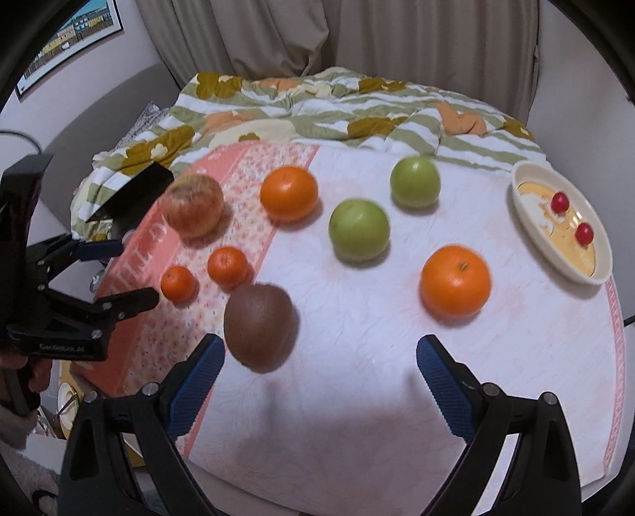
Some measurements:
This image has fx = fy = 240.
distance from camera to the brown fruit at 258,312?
The camera is 15.8 centimeters from the brown fruit at 258,312.
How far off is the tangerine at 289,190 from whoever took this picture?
I'd say 21.0 centimeters.
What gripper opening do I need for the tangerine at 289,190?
Something like 5.6 centimeters.
